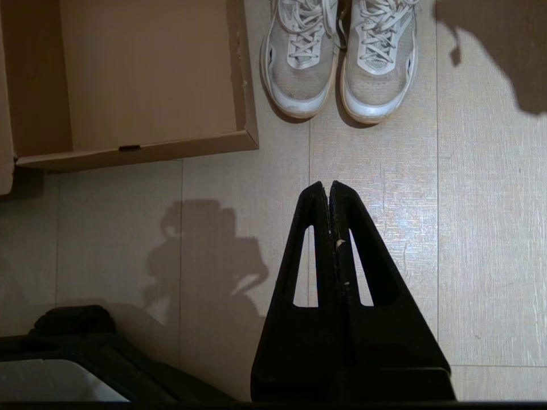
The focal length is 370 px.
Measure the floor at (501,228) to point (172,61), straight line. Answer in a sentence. In the real scene, the floor at (501,228) and point (172,61) are separated by 23.3 in, point to point.
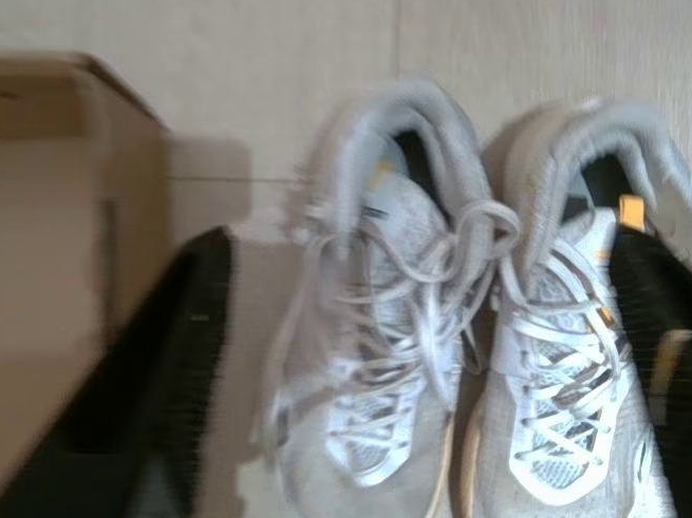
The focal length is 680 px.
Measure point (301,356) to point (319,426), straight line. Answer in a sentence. In the real scene, point (301,356) and point (319,426) are separated by 1.7 in, point to point.
